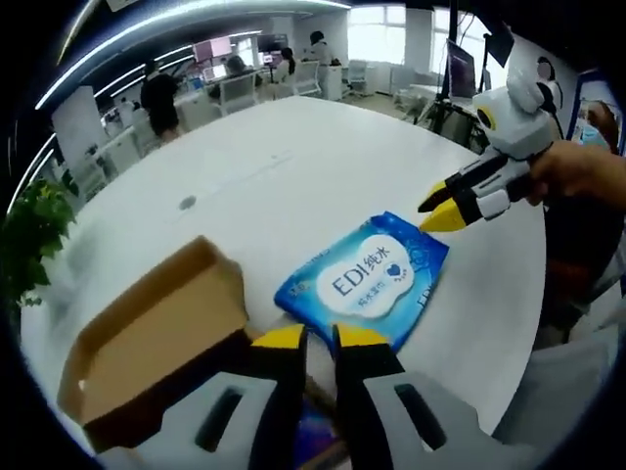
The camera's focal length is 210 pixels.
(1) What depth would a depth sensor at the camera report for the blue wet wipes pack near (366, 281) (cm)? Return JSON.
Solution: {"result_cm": 19.3}
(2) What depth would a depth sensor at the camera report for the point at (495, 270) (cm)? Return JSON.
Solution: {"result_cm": 22.2}
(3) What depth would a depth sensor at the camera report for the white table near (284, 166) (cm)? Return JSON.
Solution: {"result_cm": 40.5}
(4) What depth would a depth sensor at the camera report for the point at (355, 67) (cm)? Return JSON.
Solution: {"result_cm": 330.3}
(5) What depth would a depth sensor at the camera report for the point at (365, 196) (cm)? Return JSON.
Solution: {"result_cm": 33.3}
